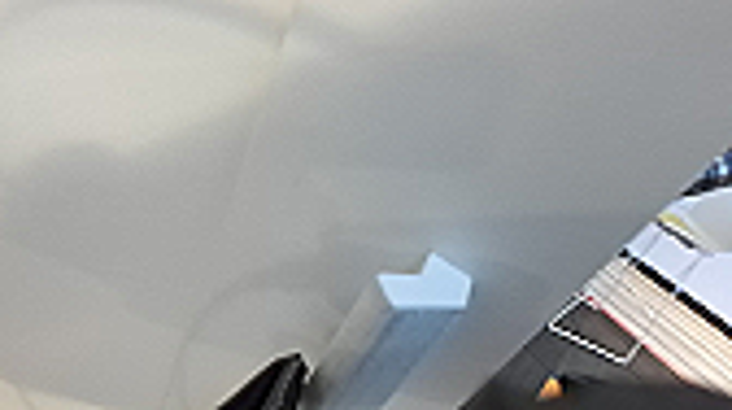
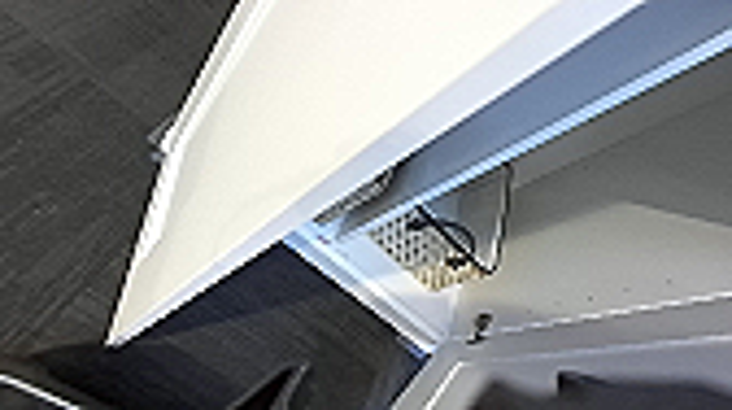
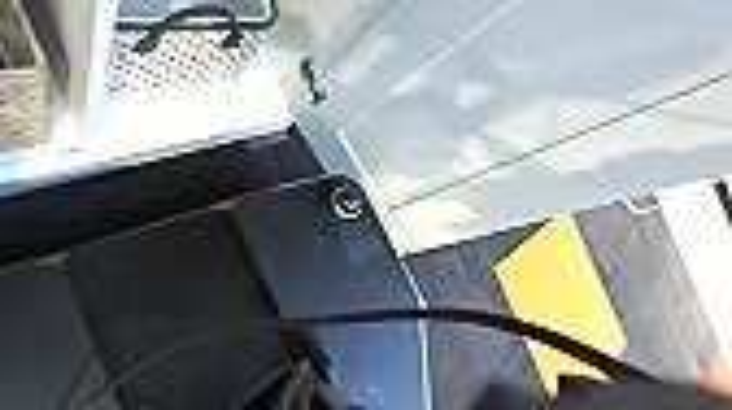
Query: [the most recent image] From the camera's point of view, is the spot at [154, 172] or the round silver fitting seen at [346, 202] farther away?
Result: I'd go with the spot at [154, 172].
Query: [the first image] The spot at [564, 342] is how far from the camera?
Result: 2.08 m, roughly.
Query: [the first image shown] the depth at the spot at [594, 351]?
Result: Roughly 2.17 m.
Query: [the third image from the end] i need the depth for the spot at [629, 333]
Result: That's 2.52 m.
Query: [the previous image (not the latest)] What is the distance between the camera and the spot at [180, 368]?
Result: Somewhere near 0.69 m.
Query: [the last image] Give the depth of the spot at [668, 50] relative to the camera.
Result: I'd say 0.41 m.
